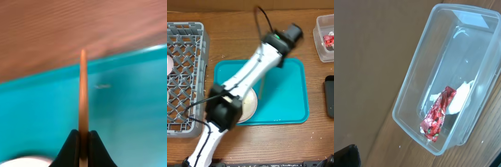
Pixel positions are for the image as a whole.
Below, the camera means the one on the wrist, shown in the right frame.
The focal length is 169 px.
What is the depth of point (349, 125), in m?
0.533
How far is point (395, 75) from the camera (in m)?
0.559
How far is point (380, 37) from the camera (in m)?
0.457
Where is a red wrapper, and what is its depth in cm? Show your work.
Pixel: (436, 117)
Opposite edges: (426, 137), (447, 86)
Size in the image = √((447 - 426)² + (137 - 86)²) = 55 px
Physical size ≈ 13.2 cm
Depth = focal length × physical size / size in the image = 169 × 13.2 / 55 = 40.6 cm
